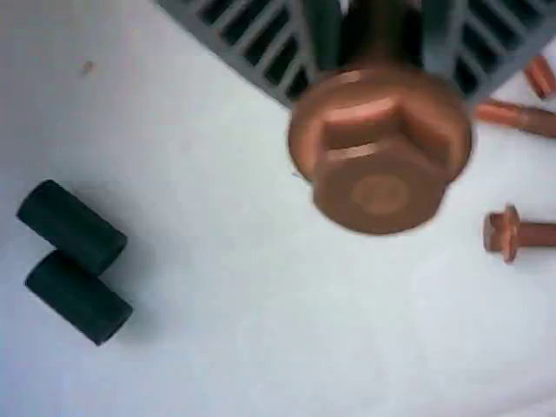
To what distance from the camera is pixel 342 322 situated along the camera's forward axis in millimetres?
298

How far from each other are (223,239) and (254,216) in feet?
0.093

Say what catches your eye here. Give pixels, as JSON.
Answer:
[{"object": "copper bolt", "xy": [380, 165]}]

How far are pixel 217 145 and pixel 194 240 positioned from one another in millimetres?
73

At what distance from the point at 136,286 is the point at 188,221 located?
6.0cm

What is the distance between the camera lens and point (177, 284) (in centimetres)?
29.3

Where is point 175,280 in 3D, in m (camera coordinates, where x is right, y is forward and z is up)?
(-0.069, 0.294, -0.057)

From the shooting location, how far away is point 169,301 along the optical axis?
11.53 inches

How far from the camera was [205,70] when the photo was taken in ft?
0.970

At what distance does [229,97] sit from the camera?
0.296 metres

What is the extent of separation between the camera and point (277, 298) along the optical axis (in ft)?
0.971

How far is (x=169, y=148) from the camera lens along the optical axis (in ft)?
0.967

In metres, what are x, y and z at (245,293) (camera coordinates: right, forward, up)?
(-0.017, 0.295, -0.067)

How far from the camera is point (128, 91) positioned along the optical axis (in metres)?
0.294

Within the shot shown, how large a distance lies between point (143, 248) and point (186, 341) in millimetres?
76
